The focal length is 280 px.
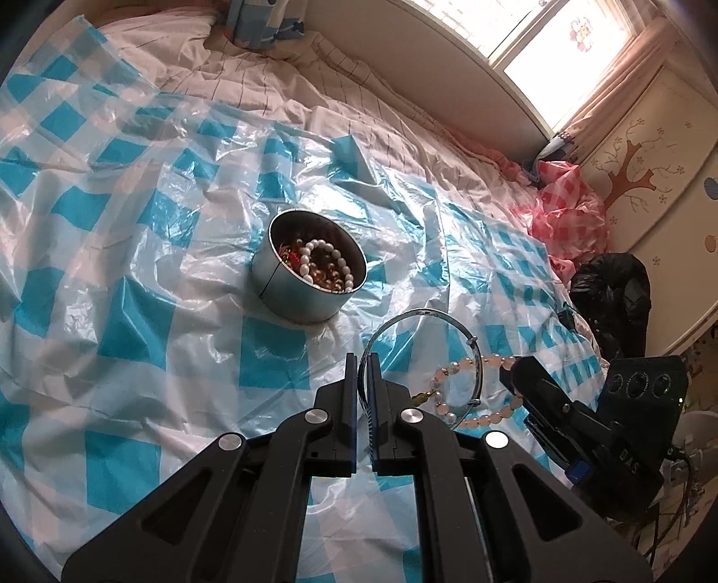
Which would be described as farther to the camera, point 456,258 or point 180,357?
point 456,258

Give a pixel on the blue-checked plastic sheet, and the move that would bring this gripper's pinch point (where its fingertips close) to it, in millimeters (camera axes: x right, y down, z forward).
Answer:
(135,287), offset (-150, -38, 13)

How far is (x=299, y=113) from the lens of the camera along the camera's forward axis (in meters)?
0.474

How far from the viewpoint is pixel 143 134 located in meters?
0.239

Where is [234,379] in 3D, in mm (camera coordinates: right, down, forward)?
(-87, 62, 177)

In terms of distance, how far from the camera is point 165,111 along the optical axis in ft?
0.885

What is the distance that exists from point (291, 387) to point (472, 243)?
1.543 ft

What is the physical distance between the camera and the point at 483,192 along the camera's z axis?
0.840 metres

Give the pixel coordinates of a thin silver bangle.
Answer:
[422, 354]

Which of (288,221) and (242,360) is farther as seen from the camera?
(288,221)

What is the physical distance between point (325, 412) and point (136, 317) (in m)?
0.148

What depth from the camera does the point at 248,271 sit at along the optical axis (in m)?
0.232

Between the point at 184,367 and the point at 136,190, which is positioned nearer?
the point at 184,367

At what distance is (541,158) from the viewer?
1054 mm

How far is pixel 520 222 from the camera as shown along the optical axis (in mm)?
875

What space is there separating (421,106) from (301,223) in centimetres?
98.9

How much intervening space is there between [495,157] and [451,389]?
1224 mm

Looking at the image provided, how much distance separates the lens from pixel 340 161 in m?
0.447

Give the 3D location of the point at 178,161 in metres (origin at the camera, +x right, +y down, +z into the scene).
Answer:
(-0.207, -0.152, 0.247)

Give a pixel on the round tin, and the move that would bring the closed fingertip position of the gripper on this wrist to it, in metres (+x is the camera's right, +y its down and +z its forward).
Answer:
(310, 269), offset (-0.040, -0.054, 0.106)
